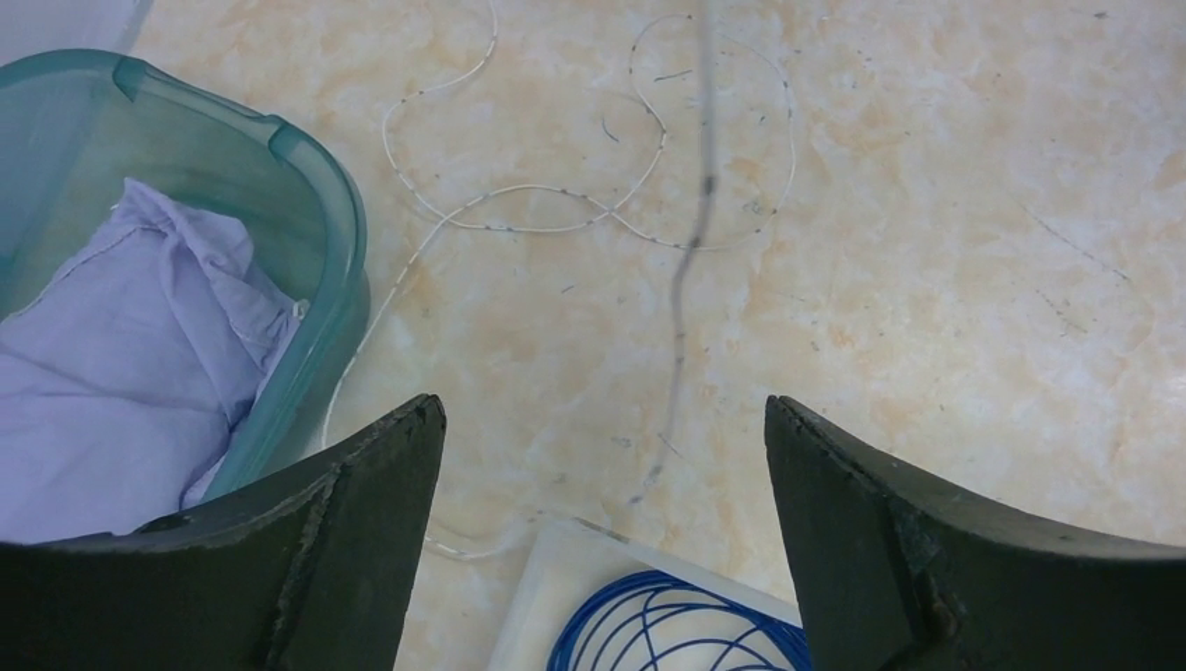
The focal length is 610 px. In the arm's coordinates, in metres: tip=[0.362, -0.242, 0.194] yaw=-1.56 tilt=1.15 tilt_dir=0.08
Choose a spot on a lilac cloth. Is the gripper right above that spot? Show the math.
Lilac cloth: pixel (141, 348)
Spot straight below the gripper: (654, 462)
Offset right in the image ≈ -0.233 m
Offset up in the image ≈ 0.049 m
Image right, in the arm's axes = (cos(yaw), sin(yaw)) = (cos(-1.56), sin(-1.56)) = (0.011, -1.000)
Image up, in the arm's axes = (-sin(yaw), cos(yaw)) = (1.000, 0.011)
Move = offset right × image right + offset up × image up = -0.233 × (0.011, -1.000) + 0.049 × (1.000, 0.011) = (0.046, 0.234) m
Goal = tip + move = (0.362, -0.242) + (0.046, 0.234) = (0.408, -0.008) m
Distance to move = √(0.046² + 0.234²) = 0.238 m
Lined up (within 0.02 m)? 0.238 ≥ 0.02, so no
